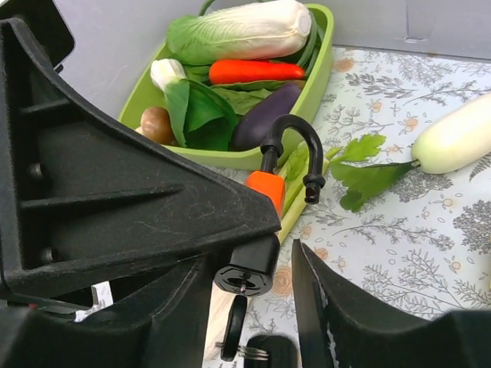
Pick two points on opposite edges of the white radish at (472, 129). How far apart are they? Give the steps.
Physical size ≈ 5.6 cm
Endpoints: (459, 108), (487, 153)
Apparent size = √((487 − 459)² + (153 − 108)²) = 53 px
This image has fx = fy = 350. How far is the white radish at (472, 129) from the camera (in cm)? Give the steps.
Distance from the camera = focal length × physical size / apparent size = 350 × 5.6 / 53 = 37.0 cm
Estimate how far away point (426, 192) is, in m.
0.401
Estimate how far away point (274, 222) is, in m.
0.123
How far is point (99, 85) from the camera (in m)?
0.607
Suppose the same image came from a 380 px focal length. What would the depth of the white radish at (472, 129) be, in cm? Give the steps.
Distance from the camera = focal length × physical size / apparent size = 380 × 5.6 / 53 = 40.2 cm
